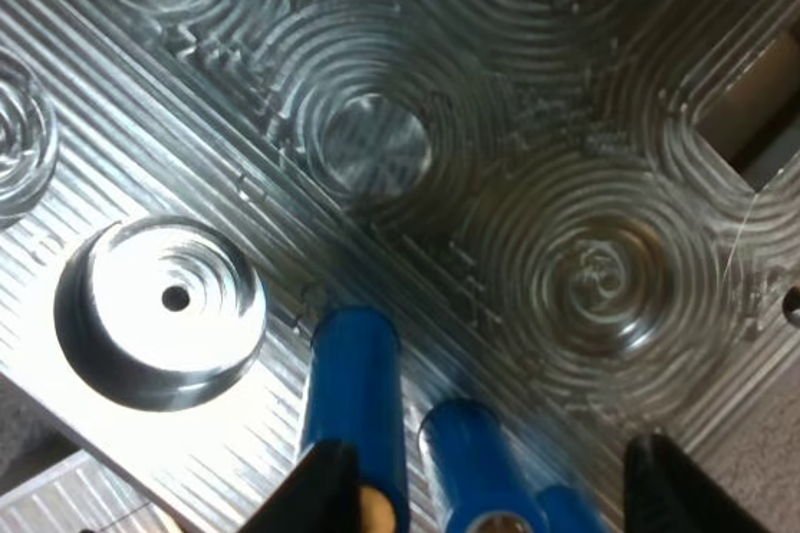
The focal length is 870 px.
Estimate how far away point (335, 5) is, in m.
0.174
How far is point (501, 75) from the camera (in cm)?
18.0
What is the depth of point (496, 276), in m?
0.187
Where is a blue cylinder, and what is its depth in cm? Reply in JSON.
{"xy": [355, 387], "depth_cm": 15.4}
